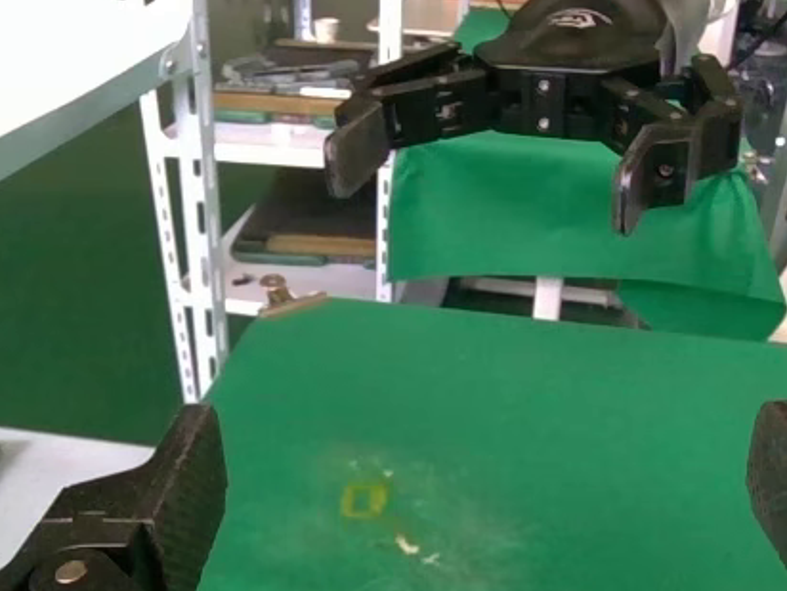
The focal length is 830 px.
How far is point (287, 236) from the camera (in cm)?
245.4
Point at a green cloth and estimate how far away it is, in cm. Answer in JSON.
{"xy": [499, 209], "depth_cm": 165.7}
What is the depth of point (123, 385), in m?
2.384
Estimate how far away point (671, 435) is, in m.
0.746
